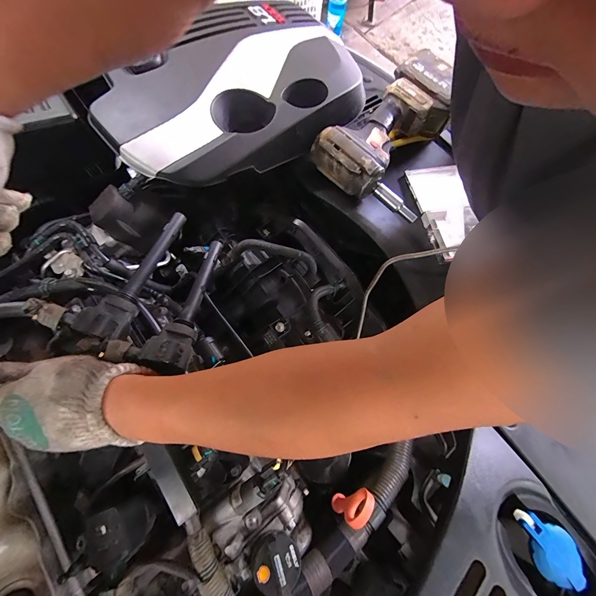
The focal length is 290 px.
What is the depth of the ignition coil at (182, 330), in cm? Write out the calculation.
Opposite edges: (221, 242), (140, 364)
Real size ≈ 17.2 cm
Apparent size = √((221 − 140)² + (364 − 242)²) = 146 px
Distance = focal length × real size ÷ apparent size = 290 × 17.2 ÷ 146 = 34.2 cm
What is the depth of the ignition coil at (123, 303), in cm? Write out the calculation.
Opposite edges: (186, 219), (76, 332)
Real size ≈ 18.7 cm
Apparent size = √((186 − 76)² + (332 − 219)²) = 158 px
Distance = focal length × real size ÷ apparent size = 290 × 18.7 ÷ 158 = 34.3 cm
